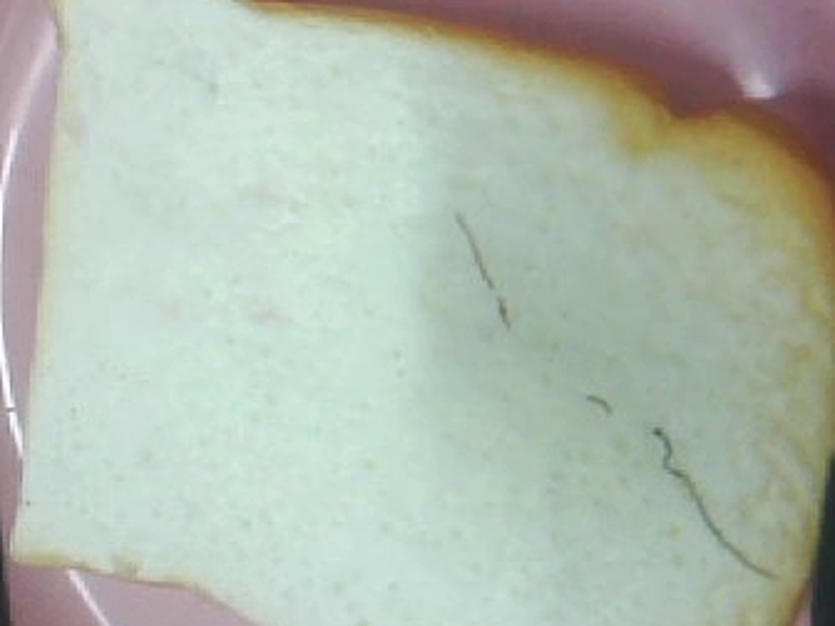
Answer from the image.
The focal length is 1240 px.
Report the distance the slice lies ahead of the fingertips along the gripper's heading. Roughly is fine.
6 cm.
does the gripper's pointing line pass within 3.1 cm of the slice
Yep.
